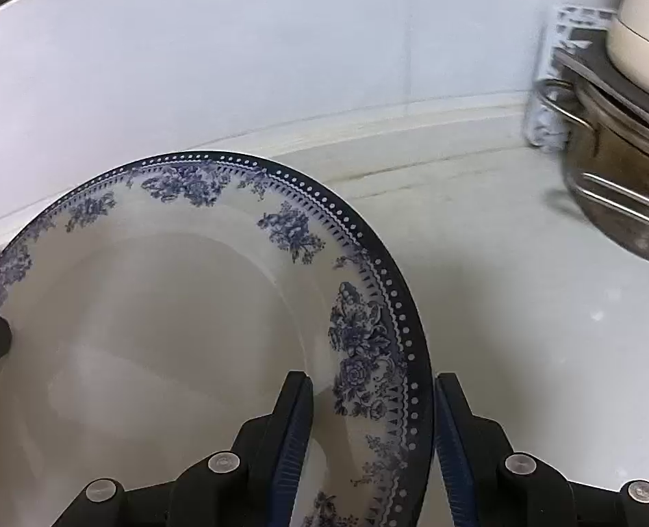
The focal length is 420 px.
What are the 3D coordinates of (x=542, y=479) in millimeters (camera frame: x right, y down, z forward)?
(40, 41, 63)

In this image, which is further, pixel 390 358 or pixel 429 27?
pixel 429 27

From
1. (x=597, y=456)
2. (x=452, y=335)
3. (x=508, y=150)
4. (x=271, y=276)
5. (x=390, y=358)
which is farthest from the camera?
(x=508, y=150)

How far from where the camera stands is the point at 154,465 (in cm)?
11.5

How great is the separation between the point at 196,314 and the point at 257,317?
0.077ft

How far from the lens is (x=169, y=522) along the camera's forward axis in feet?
0.194

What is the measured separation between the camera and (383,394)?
0.107 m

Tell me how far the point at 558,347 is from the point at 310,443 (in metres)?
0.214

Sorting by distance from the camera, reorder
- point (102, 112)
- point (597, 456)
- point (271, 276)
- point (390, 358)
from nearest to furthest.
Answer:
1. point (390, 358)
2. point (271, 276)
3. point (597, 456)
4. point (102, 112)

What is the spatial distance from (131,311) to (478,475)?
131 mm

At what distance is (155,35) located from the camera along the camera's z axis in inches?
10.34

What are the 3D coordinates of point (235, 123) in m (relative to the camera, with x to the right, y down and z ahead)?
(-0.076, -0.117, 0.336)

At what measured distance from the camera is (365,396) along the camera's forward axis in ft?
0.358

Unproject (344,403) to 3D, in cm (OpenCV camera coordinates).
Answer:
(0.5, 3.8, 11.1)

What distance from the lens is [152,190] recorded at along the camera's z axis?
17.2cm

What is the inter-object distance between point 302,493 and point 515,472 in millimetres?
58

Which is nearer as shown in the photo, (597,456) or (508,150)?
(597,456)

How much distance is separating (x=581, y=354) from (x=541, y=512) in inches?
9.10

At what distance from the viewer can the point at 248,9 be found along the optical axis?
26.8 centimetres

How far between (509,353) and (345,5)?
0.281 m

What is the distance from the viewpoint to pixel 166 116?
0.314m

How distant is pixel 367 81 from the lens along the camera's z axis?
1.101ft

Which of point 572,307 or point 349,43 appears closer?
point 572,307
